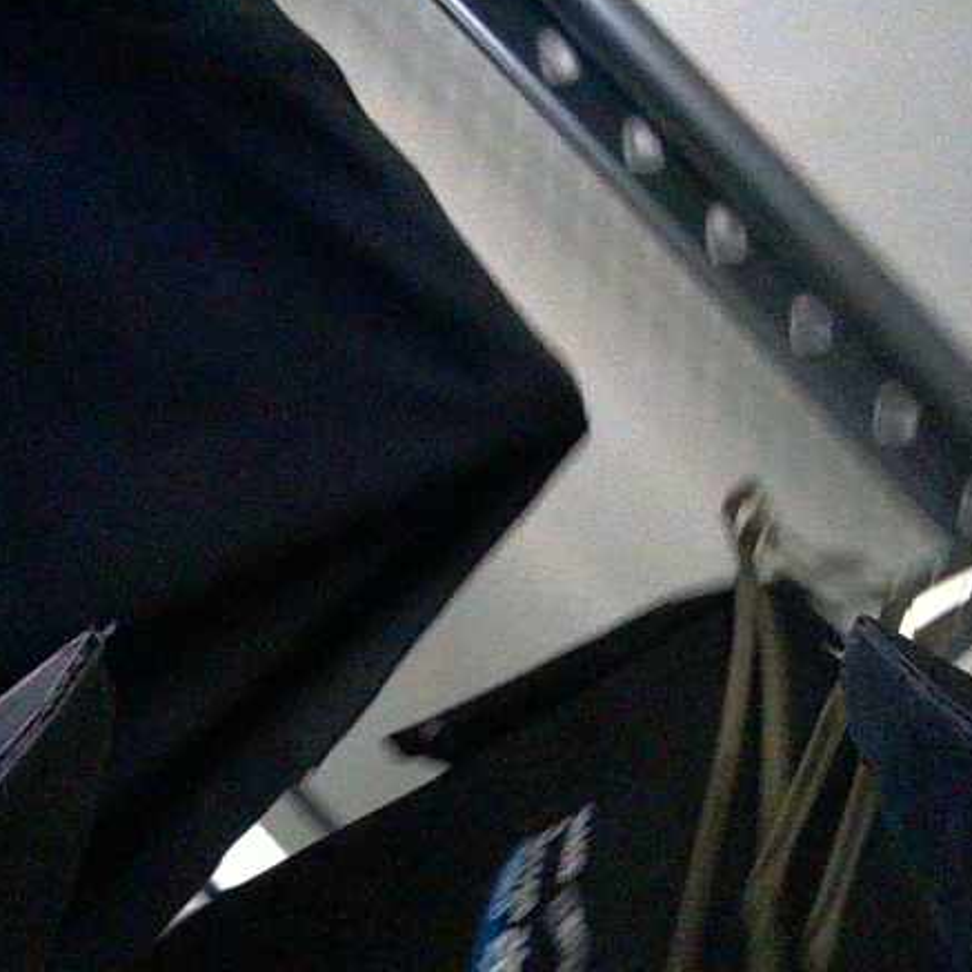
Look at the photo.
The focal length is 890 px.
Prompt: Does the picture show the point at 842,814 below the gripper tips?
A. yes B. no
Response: A. yes

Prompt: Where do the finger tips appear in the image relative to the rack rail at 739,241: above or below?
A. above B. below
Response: B. below

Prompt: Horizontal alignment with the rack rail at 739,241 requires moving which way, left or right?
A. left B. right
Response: B. right

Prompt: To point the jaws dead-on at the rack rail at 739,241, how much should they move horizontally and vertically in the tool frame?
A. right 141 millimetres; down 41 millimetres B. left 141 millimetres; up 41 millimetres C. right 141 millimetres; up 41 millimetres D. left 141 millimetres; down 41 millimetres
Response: A. right 141 millimetres; down 41 millimetres

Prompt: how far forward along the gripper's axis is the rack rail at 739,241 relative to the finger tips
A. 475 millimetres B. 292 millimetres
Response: B. 292 millimetres

